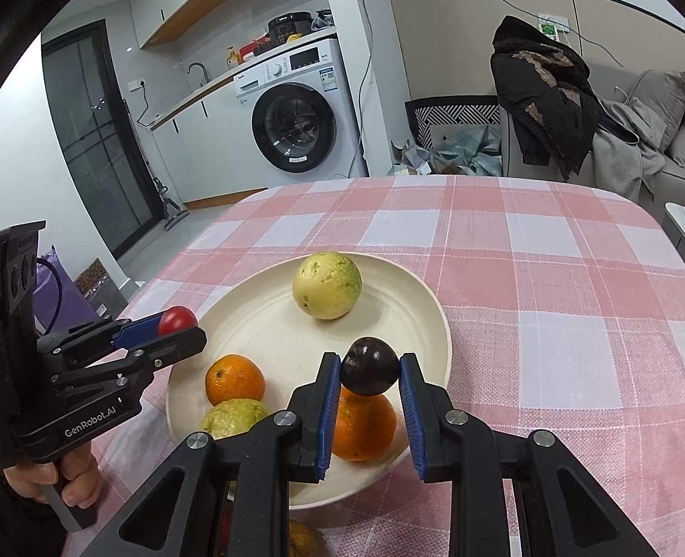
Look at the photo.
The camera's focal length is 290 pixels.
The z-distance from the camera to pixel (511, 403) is 133 millimeters.
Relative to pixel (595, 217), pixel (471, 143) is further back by 1154 millimeters.
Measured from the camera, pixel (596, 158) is 616 millimeters away.
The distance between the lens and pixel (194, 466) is 55 millimeters.
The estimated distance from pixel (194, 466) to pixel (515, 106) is 978 millimeters.
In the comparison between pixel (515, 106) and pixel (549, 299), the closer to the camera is pixel (549, 299).
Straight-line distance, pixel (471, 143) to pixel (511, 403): 1628 millimeters.
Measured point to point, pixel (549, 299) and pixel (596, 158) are 900 millimeters apart.
